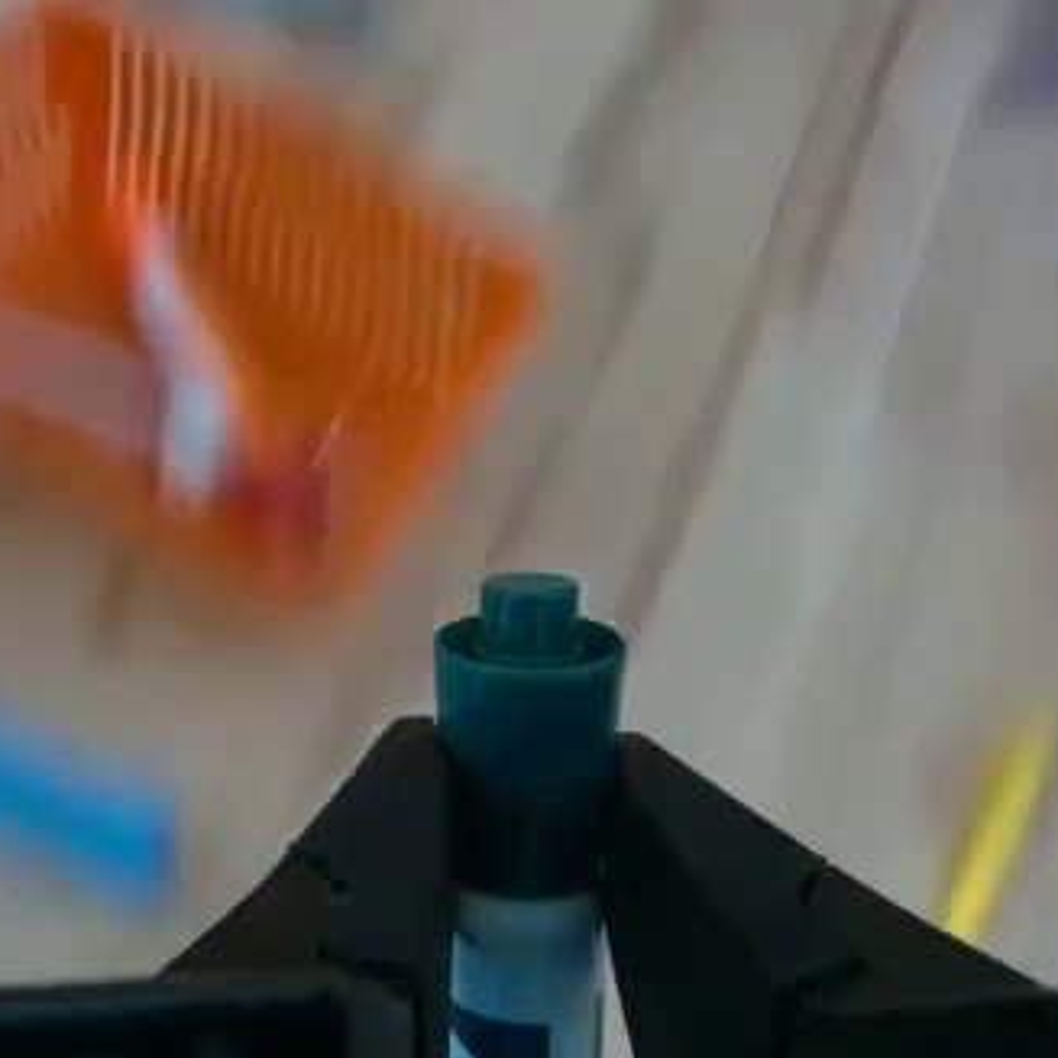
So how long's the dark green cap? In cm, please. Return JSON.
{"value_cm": 2.8}
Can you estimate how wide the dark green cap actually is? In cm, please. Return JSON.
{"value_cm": 1.5}
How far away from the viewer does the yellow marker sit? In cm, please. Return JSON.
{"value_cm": 29.2}
